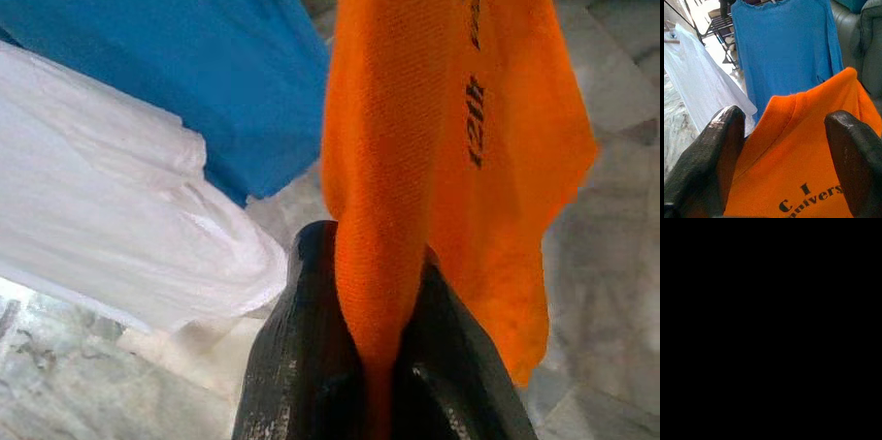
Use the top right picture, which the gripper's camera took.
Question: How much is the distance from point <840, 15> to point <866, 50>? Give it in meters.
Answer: 0.244 meters

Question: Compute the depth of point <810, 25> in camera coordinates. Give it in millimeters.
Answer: 564 millimeters

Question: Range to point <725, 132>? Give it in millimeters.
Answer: 71 millimeters

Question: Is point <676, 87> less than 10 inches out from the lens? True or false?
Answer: false

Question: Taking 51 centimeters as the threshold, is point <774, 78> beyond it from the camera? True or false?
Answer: true

